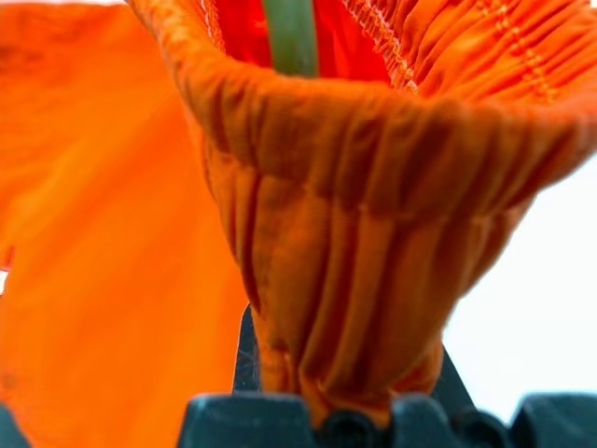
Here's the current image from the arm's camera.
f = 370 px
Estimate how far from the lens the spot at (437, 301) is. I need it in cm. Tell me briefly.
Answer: About 8 cm.
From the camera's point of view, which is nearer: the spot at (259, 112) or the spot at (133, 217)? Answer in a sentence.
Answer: The spot at (259, 112) is closest.
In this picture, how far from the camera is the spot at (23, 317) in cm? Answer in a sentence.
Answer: The camera is 16 cm from the spot at (23, 317).
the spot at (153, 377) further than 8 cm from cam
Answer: yes
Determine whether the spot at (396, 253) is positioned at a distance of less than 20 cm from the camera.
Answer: yes
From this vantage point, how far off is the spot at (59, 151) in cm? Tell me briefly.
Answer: Estimated at 20 cm.
